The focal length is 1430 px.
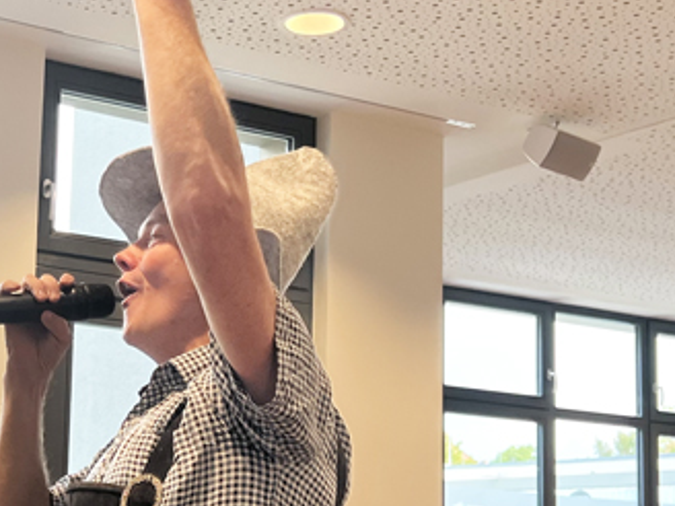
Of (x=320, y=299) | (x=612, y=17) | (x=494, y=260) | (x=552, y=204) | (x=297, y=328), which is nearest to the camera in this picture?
(x=297, y=328)

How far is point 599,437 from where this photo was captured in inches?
401

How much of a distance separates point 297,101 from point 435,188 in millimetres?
762

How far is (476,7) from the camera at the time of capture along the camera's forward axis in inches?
182

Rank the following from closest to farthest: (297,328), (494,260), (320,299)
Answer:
(297,328)
(320,299)
(494,260)

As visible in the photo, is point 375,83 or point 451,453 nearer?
point 375,83

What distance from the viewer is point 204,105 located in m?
1.20

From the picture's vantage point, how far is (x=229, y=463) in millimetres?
1228

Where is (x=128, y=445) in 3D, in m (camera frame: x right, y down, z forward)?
(-0.19, 0.17, 1.28)

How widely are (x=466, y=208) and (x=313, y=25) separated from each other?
2827 millimetres

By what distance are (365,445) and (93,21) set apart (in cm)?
204

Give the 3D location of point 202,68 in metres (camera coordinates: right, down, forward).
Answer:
(-0.11, -0.16, 1.21)

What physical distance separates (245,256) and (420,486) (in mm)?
4789

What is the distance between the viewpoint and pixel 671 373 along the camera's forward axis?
1065 centimetres

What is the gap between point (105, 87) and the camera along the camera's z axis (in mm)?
5308

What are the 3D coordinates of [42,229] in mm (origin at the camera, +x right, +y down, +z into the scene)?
(-1056, -88, 5055)

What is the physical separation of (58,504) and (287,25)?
135 inches

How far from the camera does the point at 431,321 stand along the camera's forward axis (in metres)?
6.02

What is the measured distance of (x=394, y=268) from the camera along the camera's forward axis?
592 centimetres

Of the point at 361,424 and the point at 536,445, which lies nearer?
the point at 361,424

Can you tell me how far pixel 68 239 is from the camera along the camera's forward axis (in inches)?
202

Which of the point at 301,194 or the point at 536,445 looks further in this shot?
the point at 536,445

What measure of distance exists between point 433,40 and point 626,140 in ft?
5.00
